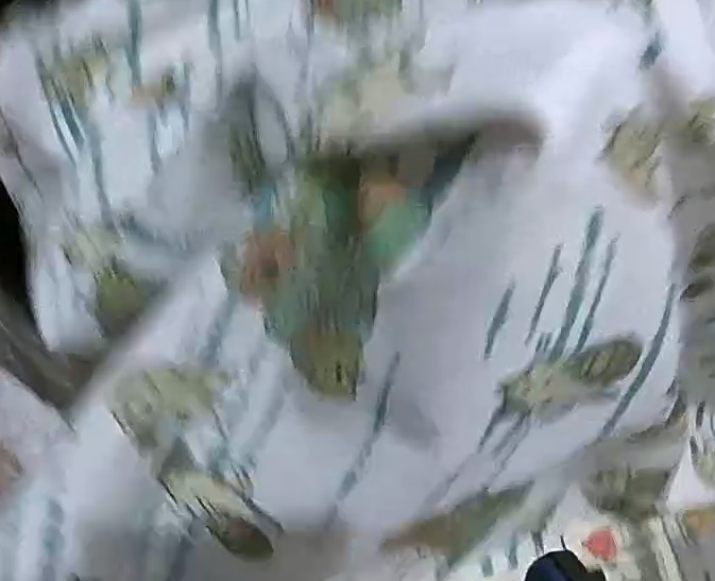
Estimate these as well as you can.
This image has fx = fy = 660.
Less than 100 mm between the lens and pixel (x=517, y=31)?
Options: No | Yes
No
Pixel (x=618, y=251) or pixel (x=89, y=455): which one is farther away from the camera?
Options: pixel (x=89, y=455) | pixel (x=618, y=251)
pixel (x=89, y=455)
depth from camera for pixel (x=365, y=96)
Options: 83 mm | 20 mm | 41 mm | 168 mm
168 mm
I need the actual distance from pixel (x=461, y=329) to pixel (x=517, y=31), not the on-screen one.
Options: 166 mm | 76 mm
76 mm
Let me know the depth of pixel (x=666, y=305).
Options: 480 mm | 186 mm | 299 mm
186 mm
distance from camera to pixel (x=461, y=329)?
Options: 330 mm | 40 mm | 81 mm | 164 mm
164 mm
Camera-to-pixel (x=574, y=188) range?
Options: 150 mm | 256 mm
150 mm
